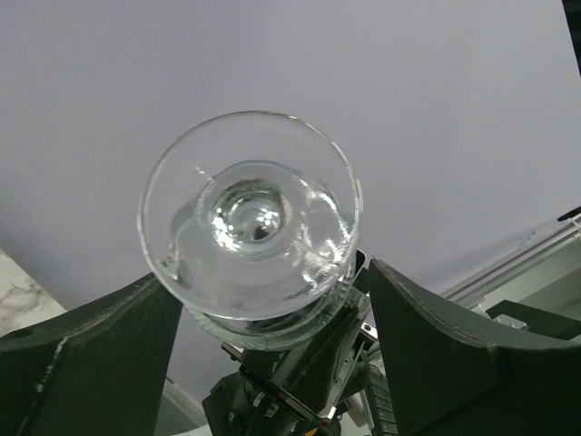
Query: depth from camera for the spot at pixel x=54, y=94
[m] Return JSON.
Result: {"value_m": 0.536}
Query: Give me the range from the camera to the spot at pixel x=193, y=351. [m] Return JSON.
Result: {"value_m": 0.734}
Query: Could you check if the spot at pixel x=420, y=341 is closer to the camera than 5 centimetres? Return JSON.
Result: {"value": false}
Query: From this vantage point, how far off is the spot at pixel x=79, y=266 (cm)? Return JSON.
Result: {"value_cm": 63.6}
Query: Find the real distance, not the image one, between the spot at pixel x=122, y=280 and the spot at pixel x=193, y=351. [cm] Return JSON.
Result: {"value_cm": 21.1}
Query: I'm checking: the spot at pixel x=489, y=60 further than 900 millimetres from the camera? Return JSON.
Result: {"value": false}
